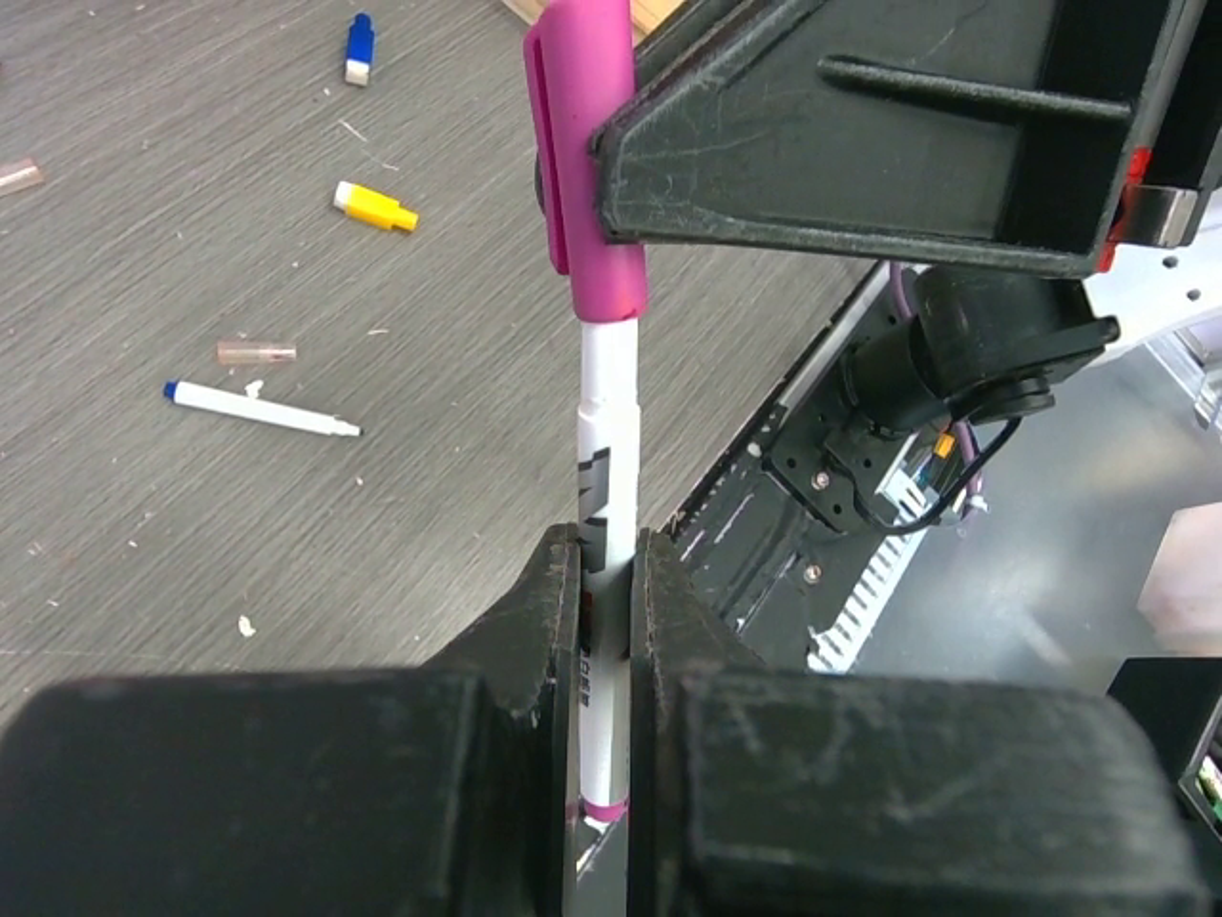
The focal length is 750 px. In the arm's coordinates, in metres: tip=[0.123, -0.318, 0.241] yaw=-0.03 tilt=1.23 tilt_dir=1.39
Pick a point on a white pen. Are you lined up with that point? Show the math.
White pen: pixel (184, 392)
Spot straight below the gripper: (416, 638)
Offset right in the image ≈ -0.111 m
Offset up in the image ≈ 0.099 m
Image right, in the arm's axes = (cos(yaw), sin(yaw)) = (cos(-0.03), sin(-0.03)) = (1.000, -0.030)
Image up, in the arm's axes = (-sin(yaw), cos(yaw)) = (0.030, 1.000)
Move = offset right × image right + offset up × image up = -0.111 × (1.000, -0.030) + 0.099 × (0.030, 1.000) = (-0.108, 0.102) m
New position = tip + move = (0.123, -0.318) + (-0.108, 0.102) = (0.015, -0.216) m
Distance to move = √((-0.108)² + 0.102²) = 0.149 m
Lined up (within 0.02 m)? 0.149 ≥ 0.02, so no
